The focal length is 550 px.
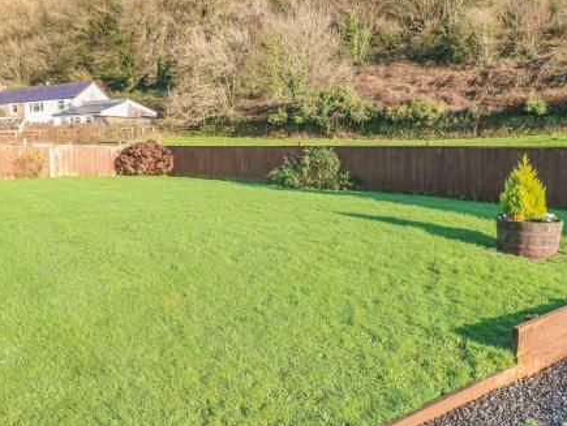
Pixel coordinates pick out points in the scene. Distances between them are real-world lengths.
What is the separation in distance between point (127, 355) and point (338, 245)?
3414 millimetres

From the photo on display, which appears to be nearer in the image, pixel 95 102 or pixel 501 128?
pixel 501 128

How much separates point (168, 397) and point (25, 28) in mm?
60283

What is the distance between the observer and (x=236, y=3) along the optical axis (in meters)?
41.9

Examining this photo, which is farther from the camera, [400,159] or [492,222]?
[400,159]

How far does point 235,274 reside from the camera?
5.93 metres

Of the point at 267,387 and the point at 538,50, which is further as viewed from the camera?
the point at 538,50

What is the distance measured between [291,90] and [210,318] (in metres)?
29.9

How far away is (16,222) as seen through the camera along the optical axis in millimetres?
9695

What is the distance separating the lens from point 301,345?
4264mm

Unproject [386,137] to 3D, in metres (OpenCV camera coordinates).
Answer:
(5.03, -3.67, 26.66)

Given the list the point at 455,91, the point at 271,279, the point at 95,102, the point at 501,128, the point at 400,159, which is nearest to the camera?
the point at 271,279

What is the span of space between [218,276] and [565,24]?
32.2m

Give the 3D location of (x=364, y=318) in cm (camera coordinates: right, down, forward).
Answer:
(70, 92, 474)

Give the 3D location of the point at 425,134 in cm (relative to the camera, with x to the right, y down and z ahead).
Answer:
(668, -367, 2552)

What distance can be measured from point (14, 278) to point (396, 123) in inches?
914

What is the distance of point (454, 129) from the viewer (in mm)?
25170

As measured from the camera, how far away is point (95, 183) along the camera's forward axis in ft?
63.2

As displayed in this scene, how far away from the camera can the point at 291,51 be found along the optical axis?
33.3 m

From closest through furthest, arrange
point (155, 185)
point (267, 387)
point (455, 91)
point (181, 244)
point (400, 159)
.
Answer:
point (267, 387) → point (181, 244) → point (400, 159) → point (155, 185) → point (455, 91)

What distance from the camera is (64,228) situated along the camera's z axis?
29.0 ft

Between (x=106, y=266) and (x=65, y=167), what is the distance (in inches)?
725

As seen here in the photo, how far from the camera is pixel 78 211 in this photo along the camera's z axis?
35.9 feet
